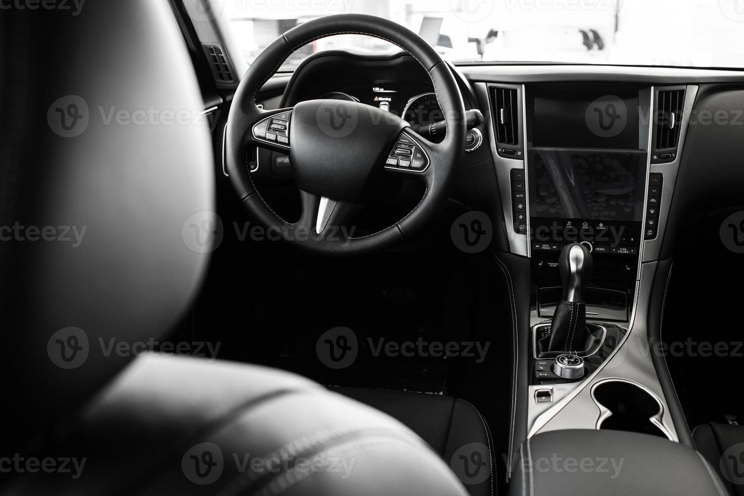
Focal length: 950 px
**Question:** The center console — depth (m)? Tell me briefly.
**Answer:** About 1.55 m.

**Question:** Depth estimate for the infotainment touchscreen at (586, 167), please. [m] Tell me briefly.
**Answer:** The infotainment touchscreen at (586, 167) sits about 1.64 m away.

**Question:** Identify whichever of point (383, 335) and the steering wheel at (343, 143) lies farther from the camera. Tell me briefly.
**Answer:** Point (383, 335), by depth.

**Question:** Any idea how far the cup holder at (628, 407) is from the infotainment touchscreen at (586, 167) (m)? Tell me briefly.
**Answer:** They're about 0.43 m apart.

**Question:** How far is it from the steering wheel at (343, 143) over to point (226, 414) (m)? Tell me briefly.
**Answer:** ~0.64 m

